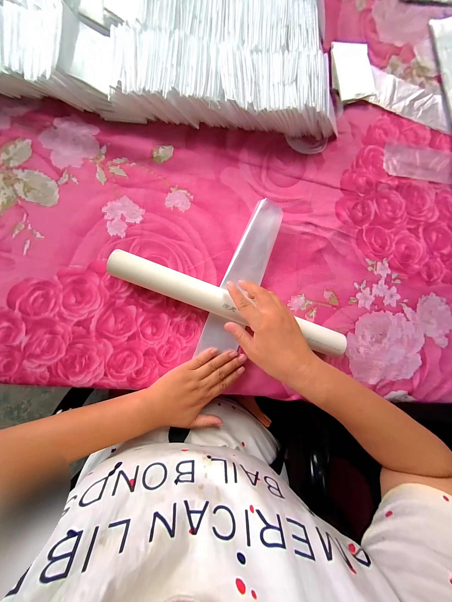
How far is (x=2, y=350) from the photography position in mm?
293

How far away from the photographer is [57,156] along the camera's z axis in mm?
305

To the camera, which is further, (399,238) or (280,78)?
(399,238)

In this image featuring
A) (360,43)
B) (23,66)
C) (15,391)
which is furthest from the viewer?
(15,391)

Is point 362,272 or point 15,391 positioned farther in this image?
point 15,391

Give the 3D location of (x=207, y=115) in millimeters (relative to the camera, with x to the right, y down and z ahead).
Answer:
(-28, -282, 308)

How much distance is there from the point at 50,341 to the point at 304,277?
40.2 centimetres

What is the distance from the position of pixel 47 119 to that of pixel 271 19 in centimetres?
35.9

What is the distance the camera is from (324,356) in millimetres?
335

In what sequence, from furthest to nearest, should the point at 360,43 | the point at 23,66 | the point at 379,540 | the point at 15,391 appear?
the point at 15,391 → the point at 360,43 → the point at 23,66 → the point at 379,540

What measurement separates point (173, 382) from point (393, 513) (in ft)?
0.909

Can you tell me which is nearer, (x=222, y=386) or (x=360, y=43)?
(x=222, y=386)

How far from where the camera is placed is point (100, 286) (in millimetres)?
308

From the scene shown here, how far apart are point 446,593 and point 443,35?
756mm

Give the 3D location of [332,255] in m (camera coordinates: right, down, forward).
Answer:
(0.180, -0.077, 0.341)

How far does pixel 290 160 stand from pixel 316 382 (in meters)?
0.346

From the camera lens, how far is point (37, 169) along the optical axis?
302mm

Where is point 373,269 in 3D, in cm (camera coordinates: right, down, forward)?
(25.3, -5.5, 34.7)

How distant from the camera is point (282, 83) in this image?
0.294 meters

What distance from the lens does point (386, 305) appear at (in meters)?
0.348

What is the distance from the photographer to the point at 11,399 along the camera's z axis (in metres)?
0.795

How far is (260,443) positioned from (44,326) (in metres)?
0.385

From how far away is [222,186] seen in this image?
1.078 feet
